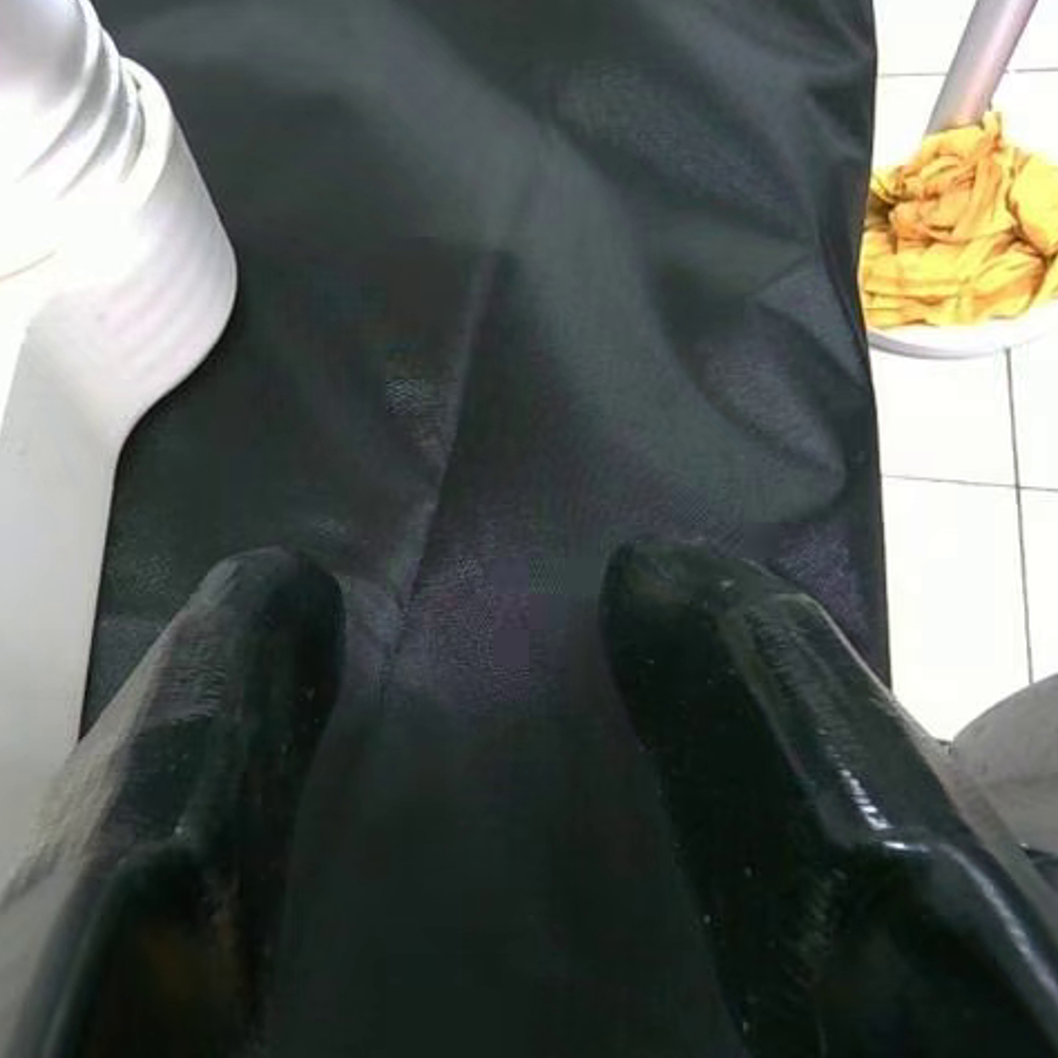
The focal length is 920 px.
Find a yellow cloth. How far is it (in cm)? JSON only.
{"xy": [983, 231], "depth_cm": 86.6}
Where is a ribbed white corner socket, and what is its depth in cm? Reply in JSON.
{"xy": [7, 175], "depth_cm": 10.9}
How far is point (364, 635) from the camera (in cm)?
12.1
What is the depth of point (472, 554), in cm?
12.6
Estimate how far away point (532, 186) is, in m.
0.158
